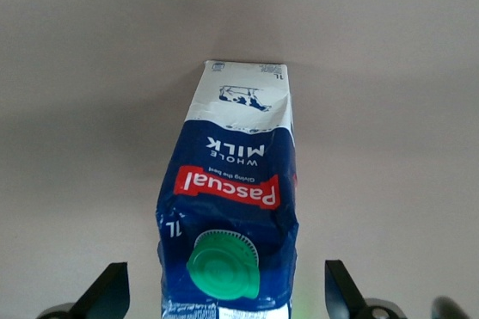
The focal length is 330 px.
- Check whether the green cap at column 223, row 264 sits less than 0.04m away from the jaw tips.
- yep
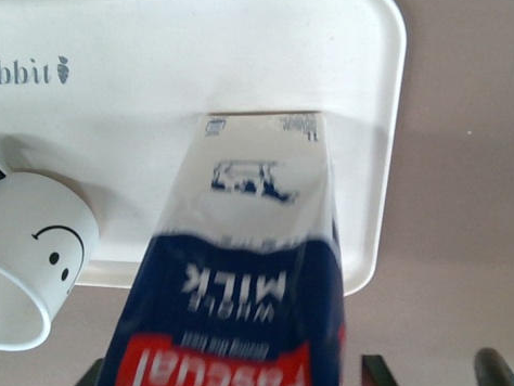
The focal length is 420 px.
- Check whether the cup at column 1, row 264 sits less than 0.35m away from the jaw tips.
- yep
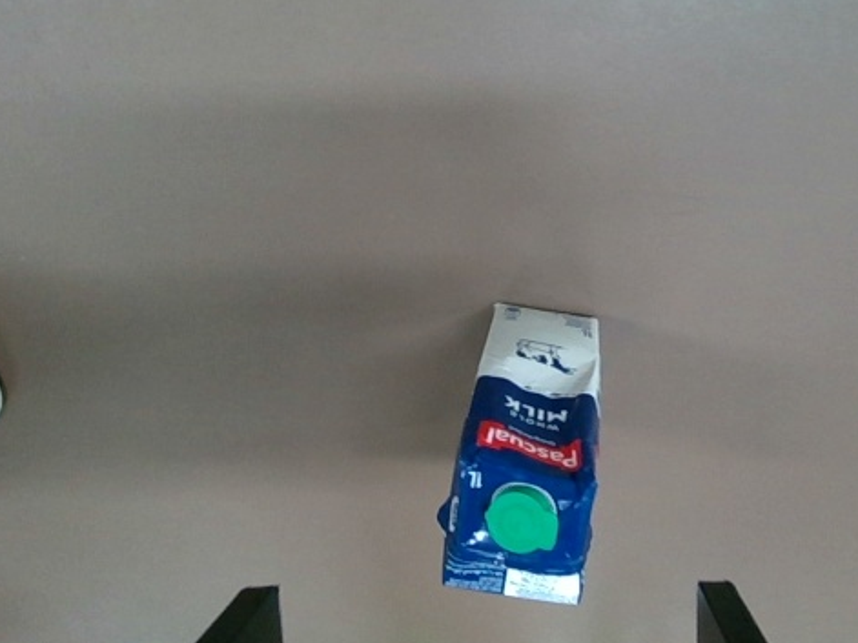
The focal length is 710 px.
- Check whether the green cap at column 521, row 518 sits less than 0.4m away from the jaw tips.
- yep
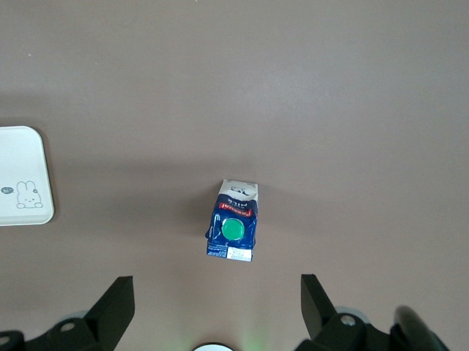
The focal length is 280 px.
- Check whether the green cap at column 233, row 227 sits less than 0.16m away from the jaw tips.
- nope
